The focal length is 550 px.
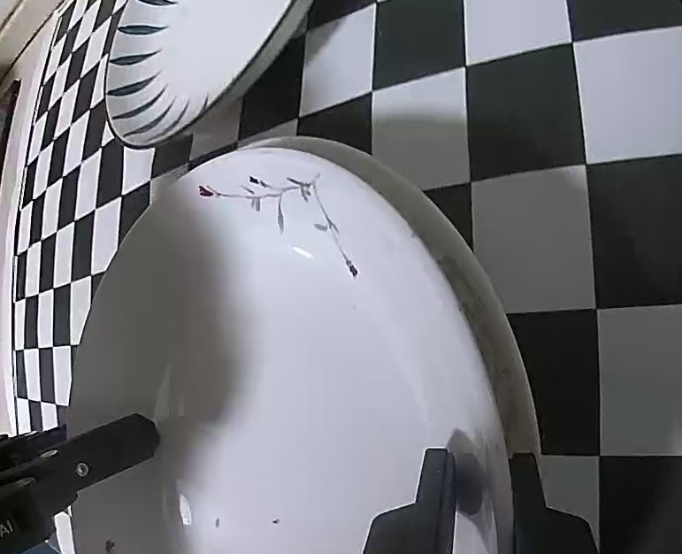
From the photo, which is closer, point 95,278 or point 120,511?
point 120,511

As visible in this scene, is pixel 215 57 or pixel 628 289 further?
pixel 215 57

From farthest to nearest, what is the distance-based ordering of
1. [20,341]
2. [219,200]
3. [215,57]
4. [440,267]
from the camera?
[20,341], [215,57], [219,200], [440,267]

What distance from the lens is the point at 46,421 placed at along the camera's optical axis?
0.41 m

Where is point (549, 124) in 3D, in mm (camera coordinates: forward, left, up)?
(162, -65, 51)

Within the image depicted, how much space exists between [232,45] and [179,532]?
0.23 meters

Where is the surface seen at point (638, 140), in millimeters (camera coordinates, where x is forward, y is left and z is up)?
(144, -88, 44)

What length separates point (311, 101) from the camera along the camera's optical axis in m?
0.23

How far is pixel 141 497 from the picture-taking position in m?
0.21

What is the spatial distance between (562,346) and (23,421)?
1.642 ft

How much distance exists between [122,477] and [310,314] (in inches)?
4.71

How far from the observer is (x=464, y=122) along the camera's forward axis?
0.597ft

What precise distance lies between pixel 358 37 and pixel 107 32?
1.015 ft

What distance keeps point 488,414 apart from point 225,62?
23.4cm

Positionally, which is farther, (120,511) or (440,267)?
(120,511)

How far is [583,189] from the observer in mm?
153

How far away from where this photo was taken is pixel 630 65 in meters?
0.15

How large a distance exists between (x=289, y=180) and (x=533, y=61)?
0.09m

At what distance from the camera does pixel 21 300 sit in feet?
1.51

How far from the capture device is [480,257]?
0.568 ft

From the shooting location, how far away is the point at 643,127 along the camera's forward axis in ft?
0.47

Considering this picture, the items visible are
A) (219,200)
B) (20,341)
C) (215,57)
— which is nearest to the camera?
(219,200)

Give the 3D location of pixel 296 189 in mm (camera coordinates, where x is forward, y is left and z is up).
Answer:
(152, 13, 24)
